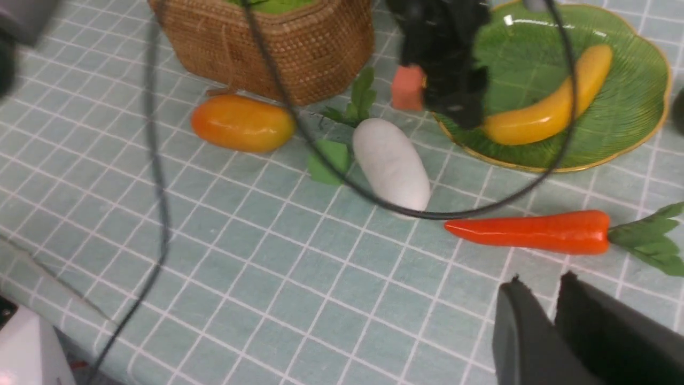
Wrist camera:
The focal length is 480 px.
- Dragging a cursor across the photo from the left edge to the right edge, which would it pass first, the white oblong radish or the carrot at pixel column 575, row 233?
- the white oblong radish
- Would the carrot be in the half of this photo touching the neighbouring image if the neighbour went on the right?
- yes
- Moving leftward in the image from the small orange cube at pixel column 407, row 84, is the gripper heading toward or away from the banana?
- away from
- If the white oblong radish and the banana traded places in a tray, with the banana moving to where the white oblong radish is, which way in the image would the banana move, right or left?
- left
